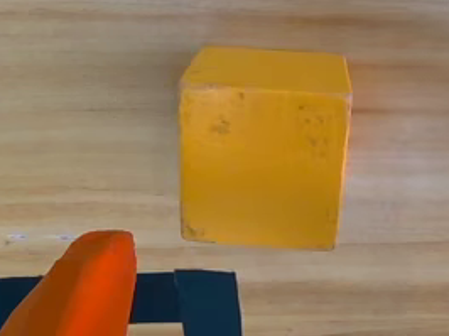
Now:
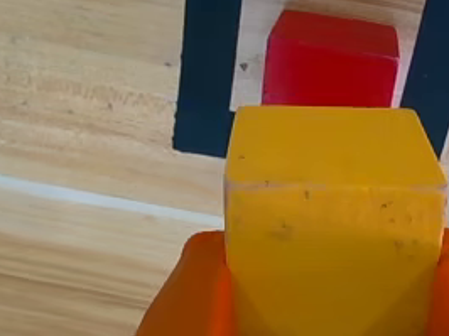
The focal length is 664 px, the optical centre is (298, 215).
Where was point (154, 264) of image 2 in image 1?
out of view
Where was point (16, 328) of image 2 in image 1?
out of view
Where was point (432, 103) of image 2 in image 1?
out of view
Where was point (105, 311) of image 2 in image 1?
out of view
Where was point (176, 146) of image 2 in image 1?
out of view
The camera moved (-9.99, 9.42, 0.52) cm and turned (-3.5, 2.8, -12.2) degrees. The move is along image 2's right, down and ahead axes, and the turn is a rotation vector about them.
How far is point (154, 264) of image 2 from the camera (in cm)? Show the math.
Match in image 1: out of view, so can't triangulate
Estimated depth ~ 28.9 cm
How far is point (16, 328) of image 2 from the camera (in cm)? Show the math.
Match in image 1: out of view, so can't triangulate
Estimated depth ~ 31.5 cm
